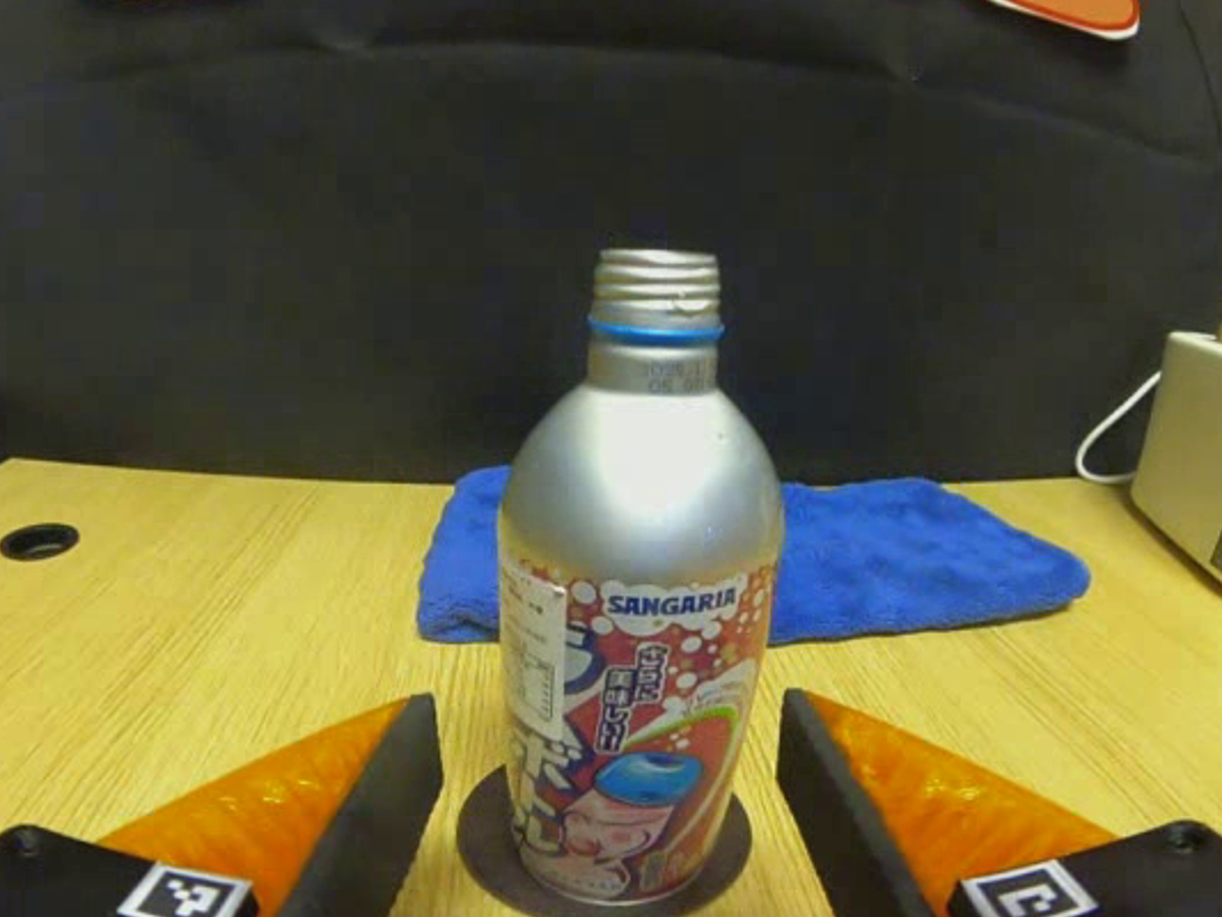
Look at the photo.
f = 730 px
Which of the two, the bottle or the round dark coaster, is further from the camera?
The round dark coaster.
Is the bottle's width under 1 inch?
Nope.
